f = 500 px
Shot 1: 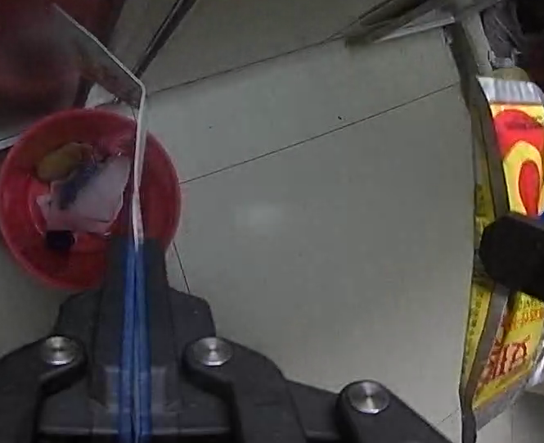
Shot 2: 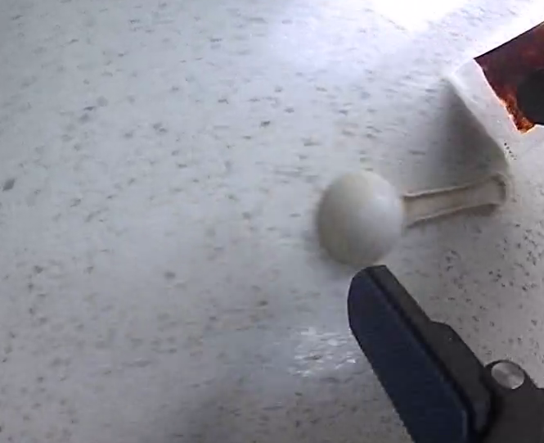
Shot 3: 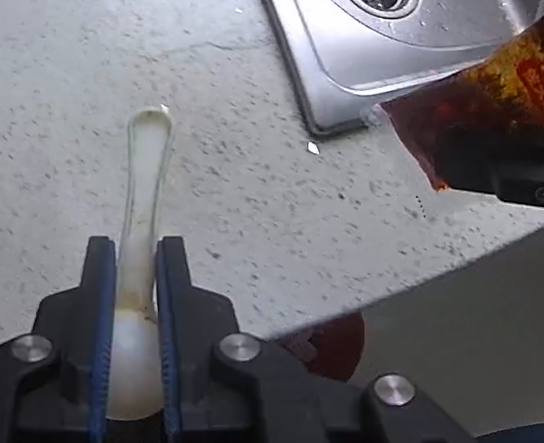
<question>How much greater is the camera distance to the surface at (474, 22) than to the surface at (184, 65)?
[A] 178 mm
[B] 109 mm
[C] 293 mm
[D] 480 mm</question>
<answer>C</answer>
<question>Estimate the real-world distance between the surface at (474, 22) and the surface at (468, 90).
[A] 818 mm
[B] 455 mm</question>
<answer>B</answer>
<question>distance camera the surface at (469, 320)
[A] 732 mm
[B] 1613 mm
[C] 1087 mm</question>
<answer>C</answer>
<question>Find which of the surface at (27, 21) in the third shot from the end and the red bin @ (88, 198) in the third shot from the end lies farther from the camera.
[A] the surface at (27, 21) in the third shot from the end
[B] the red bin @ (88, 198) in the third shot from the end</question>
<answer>B</answer>
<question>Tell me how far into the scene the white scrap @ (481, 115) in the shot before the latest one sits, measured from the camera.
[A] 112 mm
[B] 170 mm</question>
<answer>B</answer>
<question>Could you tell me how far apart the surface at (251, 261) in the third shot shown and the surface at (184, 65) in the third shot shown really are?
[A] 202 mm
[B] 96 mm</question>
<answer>B</answer>
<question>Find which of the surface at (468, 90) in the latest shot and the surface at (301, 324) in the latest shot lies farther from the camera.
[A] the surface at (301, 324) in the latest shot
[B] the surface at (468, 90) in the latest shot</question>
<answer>A</answer>
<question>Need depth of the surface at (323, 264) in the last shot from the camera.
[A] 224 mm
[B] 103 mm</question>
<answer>A</answer>
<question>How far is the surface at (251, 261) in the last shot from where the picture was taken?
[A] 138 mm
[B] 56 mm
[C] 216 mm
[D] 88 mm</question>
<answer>C</answer>
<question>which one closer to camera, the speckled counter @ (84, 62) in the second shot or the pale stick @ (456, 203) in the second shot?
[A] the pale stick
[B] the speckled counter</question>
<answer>B</answer>
